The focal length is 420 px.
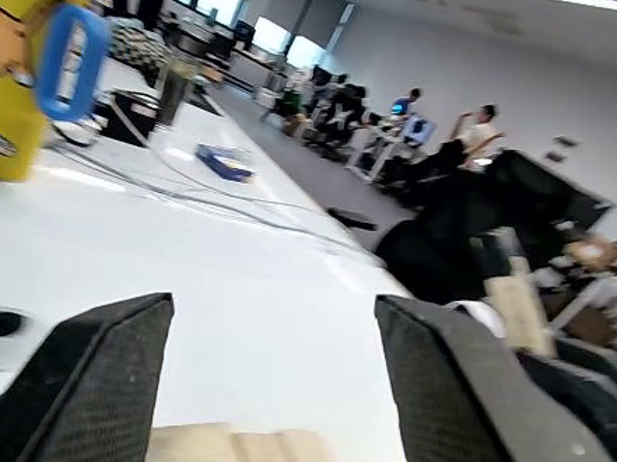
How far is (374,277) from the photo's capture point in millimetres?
717

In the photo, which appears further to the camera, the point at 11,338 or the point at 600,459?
the point at 11,338

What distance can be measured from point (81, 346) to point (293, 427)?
0.915ft

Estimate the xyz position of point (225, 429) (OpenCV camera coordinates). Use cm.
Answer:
(-5.0, 12.1, 24.5)

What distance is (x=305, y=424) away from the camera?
0.315 metres

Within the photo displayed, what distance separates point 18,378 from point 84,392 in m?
0.010

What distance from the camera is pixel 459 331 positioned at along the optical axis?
7.2cm

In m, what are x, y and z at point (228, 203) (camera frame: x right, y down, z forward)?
(-0.129, -0.044, 0.682)

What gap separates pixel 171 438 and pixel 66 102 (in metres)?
0.331

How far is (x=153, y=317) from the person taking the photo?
0.273 ft

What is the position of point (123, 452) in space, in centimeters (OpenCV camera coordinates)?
(-3.3, 3.9, 6.9)

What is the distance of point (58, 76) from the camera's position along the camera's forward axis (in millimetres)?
381

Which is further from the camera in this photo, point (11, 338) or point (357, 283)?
point (357, 283)

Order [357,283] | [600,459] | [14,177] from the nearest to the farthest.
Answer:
[600,459], [14,177], [357,283]

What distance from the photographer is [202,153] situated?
82.4cm

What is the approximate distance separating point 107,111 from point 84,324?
2.310 ft

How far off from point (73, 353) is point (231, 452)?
0.206 meters

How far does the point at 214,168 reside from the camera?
0.799 m

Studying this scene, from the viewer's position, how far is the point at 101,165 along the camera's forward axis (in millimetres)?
564

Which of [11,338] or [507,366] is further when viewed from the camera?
[11,338]

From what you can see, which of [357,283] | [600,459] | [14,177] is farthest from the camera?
[357,283]

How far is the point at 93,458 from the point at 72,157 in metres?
0.577

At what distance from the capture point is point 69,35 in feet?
1.217
